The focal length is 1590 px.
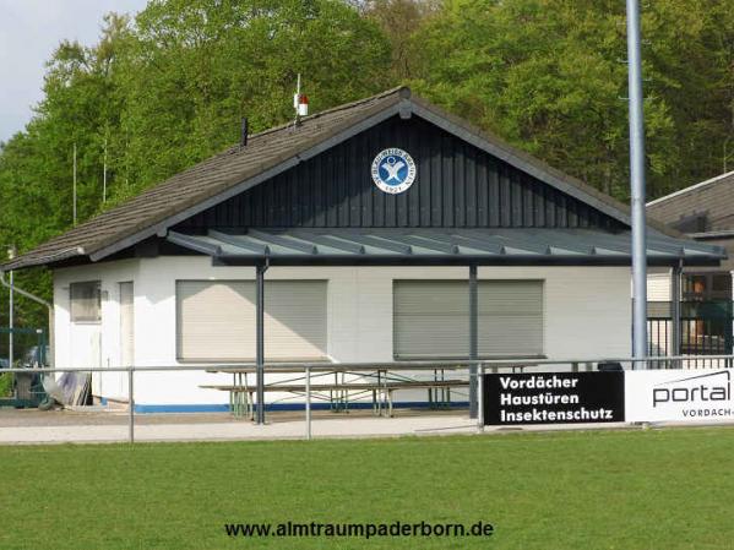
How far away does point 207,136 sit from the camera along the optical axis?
55.5 metres

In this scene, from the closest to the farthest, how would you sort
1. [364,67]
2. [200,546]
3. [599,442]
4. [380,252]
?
1. [200,546]
2. [599,442]
3. [380,252]
4. [364,67]

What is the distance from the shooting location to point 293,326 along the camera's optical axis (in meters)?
28.9

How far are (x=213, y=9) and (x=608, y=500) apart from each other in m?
44.8

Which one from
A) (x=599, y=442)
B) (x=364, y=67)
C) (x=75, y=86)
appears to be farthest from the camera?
(x=75, y=86)

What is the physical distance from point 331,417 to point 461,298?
4.13m

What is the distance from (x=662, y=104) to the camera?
2323 inches

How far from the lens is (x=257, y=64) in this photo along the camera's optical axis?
55.7m

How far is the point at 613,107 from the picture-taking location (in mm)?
60066

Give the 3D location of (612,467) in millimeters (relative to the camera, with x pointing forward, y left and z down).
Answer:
(17782, -2735, 2147)

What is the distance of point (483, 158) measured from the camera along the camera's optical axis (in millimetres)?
29641

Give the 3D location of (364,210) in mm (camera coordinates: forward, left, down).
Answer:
(29031, 45, -1183)

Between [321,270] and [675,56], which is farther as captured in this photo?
[675,56]

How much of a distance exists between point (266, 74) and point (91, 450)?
3539cm

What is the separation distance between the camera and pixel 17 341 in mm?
64245

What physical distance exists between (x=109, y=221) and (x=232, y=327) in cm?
597

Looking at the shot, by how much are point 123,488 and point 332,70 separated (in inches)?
1629

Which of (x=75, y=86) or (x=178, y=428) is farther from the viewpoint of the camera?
(x=75, y=86)

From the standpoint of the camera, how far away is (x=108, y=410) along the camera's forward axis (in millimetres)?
29498

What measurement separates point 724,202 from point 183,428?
65.6ft

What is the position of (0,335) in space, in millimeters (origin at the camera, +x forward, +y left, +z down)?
(64807, 14905, 2443)

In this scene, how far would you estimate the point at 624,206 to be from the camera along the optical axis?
99.9 ft

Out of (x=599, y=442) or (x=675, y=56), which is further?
(x=675, y=56)
